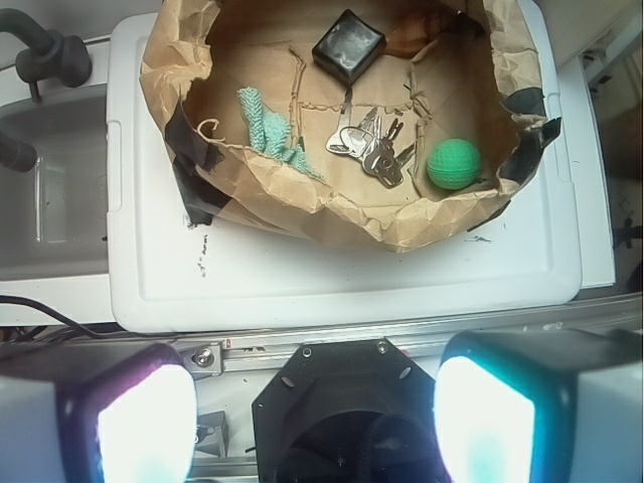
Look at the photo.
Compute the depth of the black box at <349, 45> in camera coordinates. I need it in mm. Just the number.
272
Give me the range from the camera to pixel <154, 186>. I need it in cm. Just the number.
28.8
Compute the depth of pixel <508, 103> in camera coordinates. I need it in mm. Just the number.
189
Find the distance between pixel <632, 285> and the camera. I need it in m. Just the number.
0.280
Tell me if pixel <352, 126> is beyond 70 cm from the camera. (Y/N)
N.
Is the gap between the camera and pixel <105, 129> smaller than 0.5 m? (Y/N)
Y.
